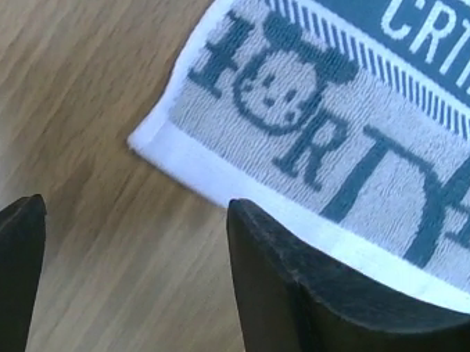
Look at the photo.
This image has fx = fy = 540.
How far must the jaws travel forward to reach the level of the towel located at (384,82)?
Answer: 4.6 cm
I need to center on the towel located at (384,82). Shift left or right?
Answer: Right
